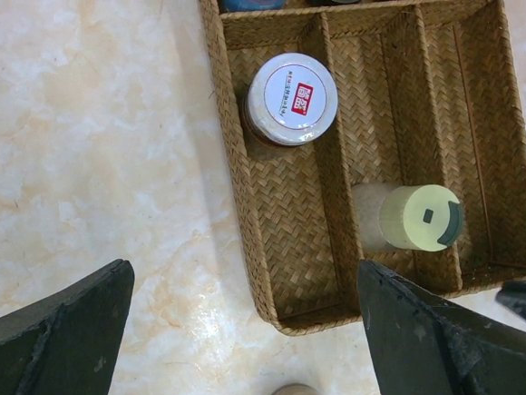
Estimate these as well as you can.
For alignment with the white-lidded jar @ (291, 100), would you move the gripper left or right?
right
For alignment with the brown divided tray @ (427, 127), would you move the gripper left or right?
right
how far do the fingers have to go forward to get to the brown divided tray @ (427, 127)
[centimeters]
19.7
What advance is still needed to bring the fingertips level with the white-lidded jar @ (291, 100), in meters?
0.151
